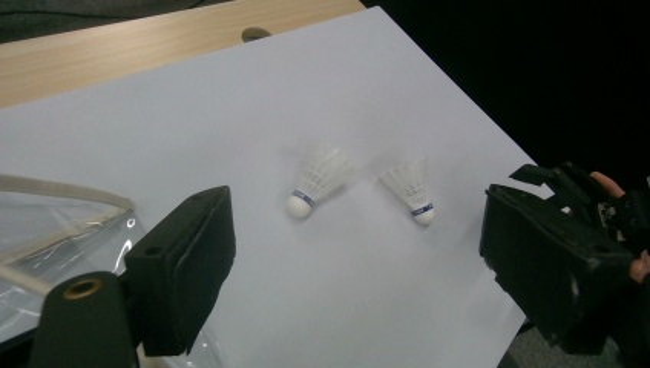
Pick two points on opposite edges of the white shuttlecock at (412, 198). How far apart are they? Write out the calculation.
Actual span ≈ 7.5 cm
Endpoints: (401, 166), (422, 224)
Apparent span = √((422 − 401)² + (224 − 166)²) = 62 px
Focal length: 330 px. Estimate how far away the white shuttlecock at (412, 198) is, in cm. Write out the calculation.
Distance from the camera = focal length × actual span ÷ apparent span = 330 × 7.5 ÷ 62 = 39.9 cm
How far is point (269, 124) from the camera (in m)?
0.400
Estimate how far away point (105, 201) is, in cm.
26.5
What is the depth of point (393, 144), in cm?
45.4
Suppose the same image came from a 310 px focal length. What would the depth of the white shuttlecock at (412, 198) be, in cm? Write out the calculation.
Distance from the camera = focal length × actual span ÷ apparent span = 310 × 7.5 ÷ 62 = 37.5 cm
